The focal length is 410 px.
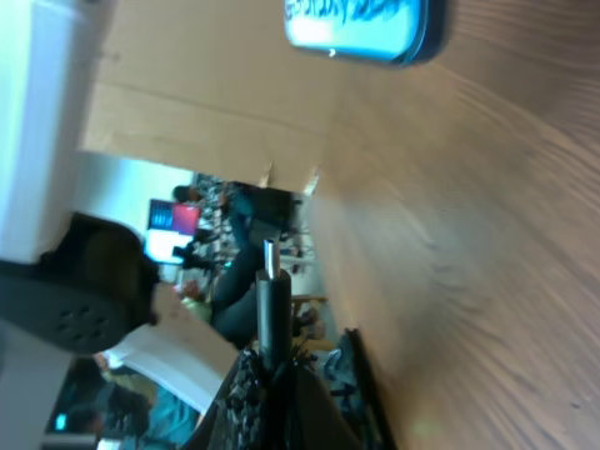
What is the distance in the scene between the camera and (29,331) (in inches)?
10.87

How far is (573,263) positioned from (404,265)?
0.702ft

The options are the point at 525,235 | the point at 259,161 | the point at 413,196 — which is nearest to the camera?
the point at 525,235

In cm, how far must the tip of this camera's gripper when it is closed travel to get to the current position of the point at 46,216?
22.7

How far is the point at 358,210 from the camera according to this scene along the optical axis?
643 mm

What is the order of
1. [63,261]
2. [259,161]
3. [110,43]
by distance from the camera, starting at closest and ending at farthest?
1. [63,261]
2. [110,43]
3. [259,161]

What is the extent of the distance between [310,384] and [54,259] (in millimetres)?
265

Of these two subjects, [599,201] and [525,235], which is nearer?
[599,201]

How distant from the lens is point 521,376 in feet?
1.037

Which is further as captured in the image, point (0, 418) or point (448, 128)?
point (0, 418)

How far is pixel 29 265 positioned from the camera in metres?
0.261

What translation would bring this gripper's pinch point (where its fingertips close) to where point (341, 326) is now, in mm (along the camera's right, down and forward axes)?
(68, 122, 534)

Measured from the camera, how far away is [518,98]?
0.367m

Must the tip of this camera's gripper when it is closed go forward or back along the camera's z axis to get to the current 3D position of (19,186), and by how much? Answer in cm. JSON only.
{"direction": "forward", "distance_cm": 14.1}

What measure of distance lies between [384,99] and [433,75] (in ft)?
0.403

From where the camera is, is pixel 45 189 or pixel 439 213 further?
pixel 439 213

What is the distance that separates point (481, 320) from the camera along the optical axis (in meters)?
0.364

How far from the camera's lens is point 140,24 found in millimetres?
669

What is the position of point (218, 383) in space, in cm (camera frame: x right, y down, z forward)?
(-7.5, 14.5, 37.0)

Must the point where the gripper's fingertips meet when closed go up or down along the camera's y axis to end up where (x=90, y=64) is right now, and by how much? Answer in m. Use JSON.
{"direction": "up", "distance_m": 0.129}

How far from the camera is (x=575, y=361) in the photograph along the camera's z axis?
0.915 ft

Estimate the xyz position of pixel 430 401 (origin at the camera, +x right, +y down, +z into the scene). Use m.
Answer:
(0.131, 0.177, 0.410)

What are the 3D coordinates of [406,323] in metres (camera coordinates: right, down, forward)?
(0.123, 0.113, 0.472)

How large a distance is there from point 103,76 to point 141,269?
0.515m

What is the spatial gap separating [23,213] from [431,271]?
1.232ft

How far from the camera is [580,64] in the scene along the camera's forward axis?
1.027 feet

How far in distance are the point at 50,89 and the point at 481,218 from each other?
35.6 cm
